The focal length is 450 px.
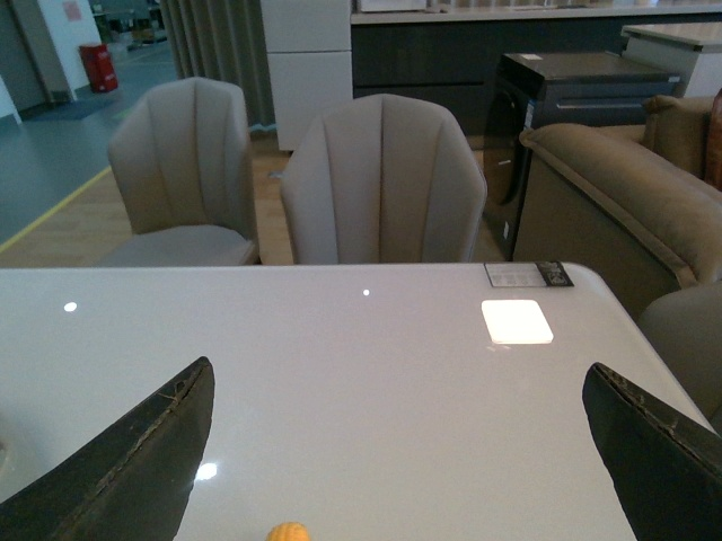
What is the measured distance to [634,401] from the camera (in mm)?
84

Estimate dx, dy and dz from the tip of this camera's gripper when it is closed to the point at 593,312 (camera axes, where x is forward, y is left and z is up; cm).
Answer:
(60.7, -36.0, -3.6)

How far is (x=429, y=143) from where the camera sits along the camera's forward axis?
997 mm

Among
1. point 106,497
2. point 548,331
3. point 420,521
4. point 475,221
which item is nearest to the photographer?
point 106,497

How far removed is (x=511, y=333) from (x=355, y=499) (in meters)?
0.34

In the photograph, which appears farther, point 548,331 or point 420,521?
point 548,331

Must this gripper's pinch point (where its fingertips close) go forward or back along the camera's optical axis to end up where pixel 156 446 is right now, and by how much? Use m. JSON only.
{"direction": "back", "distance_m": 0.025}

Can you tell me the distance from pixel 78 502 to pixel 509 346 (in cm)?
63.9

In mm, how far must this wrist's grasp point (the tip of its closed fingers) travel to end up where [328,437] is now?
453

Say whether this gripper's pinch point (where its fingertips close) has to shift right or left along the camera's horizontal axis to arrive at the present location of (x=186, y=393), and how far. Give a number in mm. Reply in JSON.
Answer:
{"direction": "left", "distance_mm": 41}

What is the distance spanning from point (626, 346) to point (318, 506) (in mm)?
485

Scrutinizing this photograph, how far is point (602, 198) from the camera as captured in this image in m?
1.27

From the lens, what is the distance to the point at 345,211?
1038 mm

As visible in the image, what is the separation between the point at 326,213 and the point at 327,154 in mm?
131

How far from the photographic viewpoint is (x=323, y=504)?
0.45 meters

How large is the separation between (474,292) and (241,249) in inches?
34.69

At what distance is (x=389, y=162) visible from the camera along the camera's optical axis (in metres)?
1.02

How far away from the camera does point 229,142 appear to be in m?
1.28

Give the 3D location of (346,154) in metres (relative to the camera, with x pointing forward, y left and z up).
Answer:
(1.012, 0.033, 0.273)

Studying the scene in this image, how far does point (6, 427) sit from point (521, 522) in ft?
1.92

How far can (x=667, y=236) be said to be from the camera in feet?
3.37

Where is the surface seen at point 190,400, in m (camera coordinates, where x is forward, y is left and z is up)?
(0.086, 0.033, -0.024)

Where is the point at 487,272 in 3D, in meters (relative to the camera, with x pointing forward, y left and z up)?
(0.829, -0.233, 0.007)

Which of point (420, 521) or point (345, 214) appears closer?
point (420, 521)

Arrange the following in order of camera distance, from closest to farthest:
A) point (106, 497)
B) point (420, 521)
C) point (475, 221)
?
point (106, 497) → point (420, 521) → point (475, 221)

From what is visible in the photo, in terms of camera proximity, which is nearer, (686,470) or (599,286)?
(686,470)

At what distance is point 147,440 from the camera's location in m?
0.07
